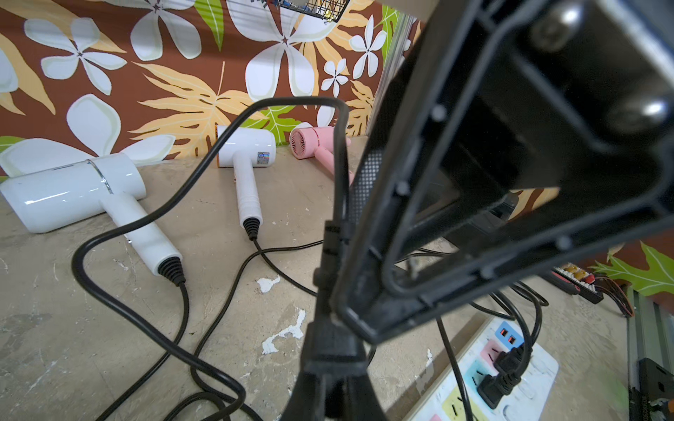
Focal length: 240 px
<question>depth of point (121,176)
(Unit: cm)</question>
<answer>31.9 cm</answer>
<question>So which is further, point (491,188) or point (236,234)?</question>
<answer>point (236,234)</answer>
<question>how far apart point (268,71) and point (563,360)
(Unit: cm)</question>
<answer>70.3 cm</answer>
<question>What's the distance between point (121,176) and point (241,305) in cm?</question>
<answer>23.4 cm</answer>
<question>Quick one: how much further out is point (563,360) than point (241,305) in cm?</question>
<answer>4.4 cm</answer>
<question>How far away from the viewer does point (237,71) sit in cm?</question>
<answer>49.3 cm</answer>
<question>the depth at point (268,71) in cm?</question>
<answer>53.3 cm</answer>
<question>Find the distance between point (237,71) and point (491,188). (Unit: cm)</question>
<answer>54.4 cm</answer>
